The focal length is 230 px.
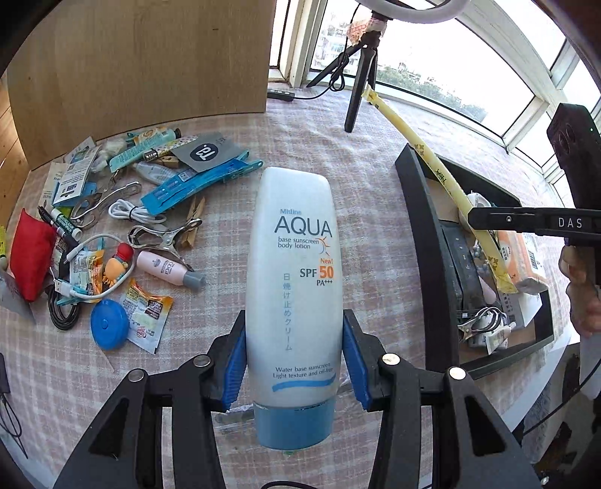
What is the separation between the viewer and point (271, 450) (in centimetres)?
15.3

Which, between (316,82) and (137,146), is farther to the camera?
(316,82)

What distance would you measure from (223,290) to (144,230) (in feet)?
0.358

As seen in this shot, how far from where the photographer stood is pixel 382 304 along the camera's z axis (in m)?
0.228

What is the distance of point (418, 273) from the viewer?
0.828ft

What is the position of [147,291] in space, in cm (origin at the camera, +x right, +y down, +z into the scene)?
(-14.6, 3.6, 18.9)

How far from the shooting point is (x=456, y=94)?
440 millimetres

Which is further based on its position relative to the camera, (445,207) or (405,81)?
(405,81)

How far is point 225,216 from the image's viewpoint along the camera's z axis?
240 millimetres

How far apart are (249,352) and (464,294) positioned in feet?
0.819

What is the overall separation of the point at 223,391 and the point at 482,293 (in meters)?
0.305

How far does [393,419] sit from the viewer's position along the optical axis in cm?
4.8

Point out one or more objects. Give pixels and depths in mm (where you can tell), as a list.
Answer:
- blue round case (110, 329): 156 mm
- grey card (204, 150): 261 mm
- white sunscreen tube (295, 285): 95 mm
- red pouch (32, 254)
- bench (368, 150): 329 mm
- small pink tube (169, 269): 187 mm

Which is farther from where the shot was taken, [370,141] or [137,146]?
[370,141]

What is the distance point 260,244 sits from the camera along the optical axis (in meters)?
0.099

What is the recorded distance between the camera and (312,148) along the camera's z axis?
0.307 m

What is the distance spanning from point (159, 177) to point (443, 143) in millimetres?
564

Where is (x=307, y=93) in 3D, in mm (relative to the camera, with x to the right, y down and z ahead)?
(22, -321, 381)
